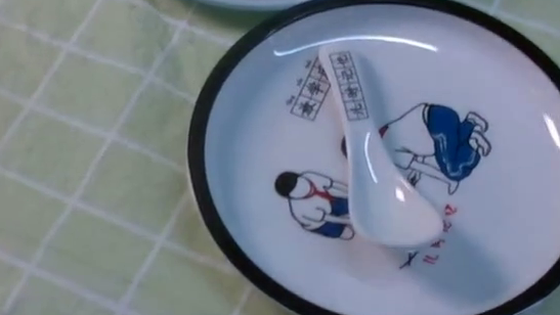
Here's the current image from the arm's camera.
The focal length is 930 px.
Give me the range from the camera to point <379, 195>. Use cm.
I'd say 42.4 centimetres.
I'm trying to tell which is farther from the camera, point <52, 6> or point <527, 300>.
I think point <52, 6>.
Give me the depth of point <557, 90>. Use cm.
45.7 centimetres from the camera.
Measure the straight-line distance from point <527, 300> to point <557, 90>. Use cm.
They're about 11.3 centimetres apart.
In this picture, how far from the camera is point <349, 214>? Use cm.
Roughly 41.9 centimetres from the viewpoint.
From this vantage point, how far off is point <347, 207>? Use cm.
Close to 43.6 centimetres.
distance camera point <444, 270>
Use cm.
Close to 41.9 centimetres.
